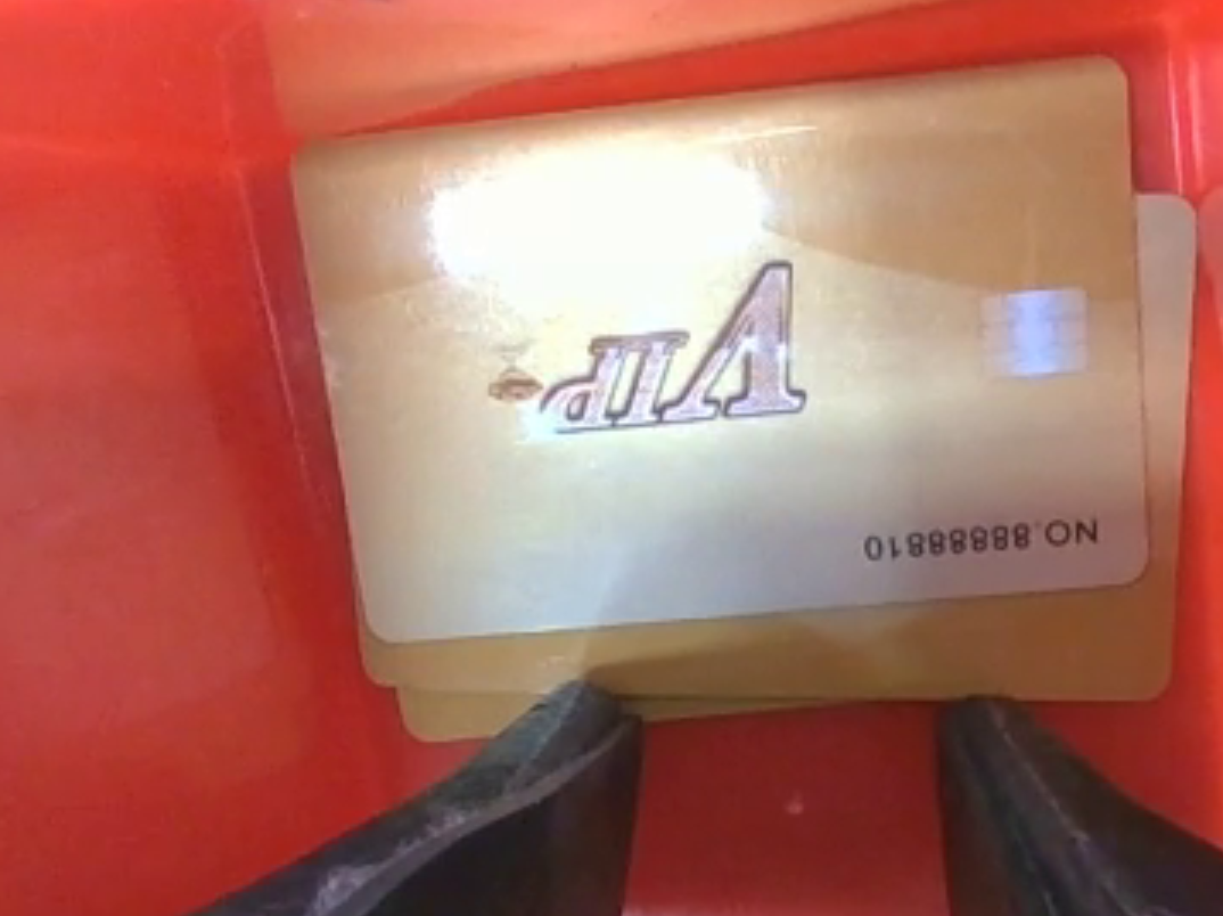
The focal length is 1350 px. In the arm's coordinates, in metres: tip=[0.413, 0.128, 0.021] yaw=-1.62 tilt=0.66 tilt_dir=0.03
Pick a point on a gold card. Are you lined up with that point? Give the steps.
Gold card: at (736, 367)
Spot straight below the gripper: (785, 722)
Offset right in the picture ≈ -0.004 m
Offset up in the picture ≈ 0.040 m
Picture right, in the arm's axes = (cos(yaw), sin(yaw)) = (cos(-1.62), sin(-1.62)) = (-0.049, -0.999)
Picture up, in the arm's axes = (-sin(yaw), cos(yaw)) = (0.999, -0.049)
Move = offset right × picture right + offset up × picture up = -0.004 × (-0.049, -0.999) + 0.040 × (0.999, -0.049) = (0.040, 0.002) m
Goal = tip + move = (0.413, 0.128) + (0.040, 0.002) = (0.453, 0.130) m
Length of the move = √(0.040² + 0.002²) = 0.040 m
Lined up (within 0.02 m)? 0.040 ≥ 0.02, so no
